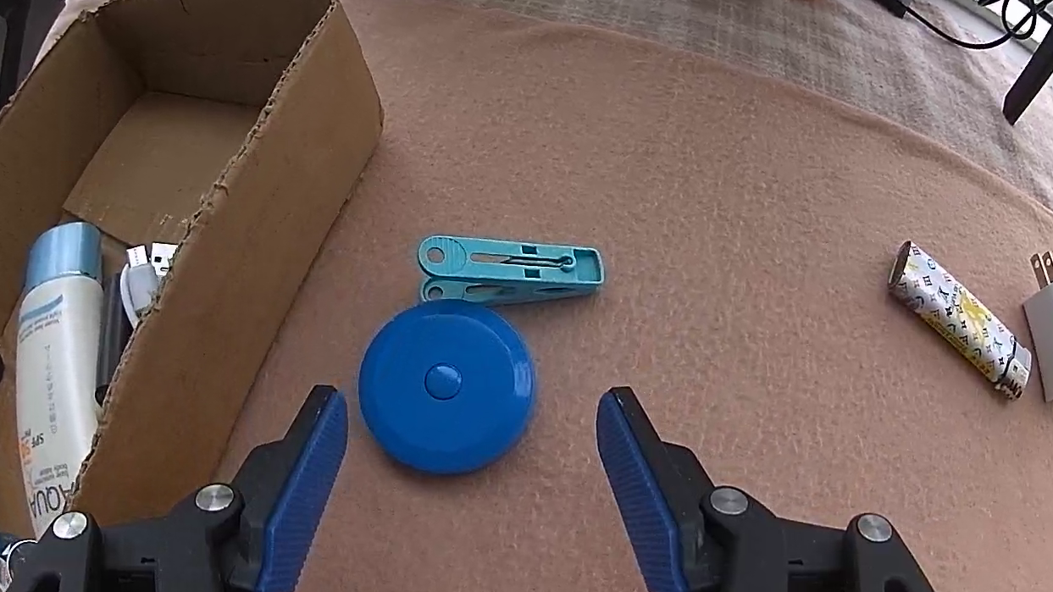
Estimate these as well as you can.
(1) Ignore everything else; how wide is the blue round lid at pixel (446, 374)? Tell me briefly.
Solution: It's about 49 millimetres across.
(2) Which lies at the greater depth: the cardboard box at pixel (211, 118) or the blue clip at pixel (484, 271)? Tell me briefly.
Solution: The cardboard box is farther.
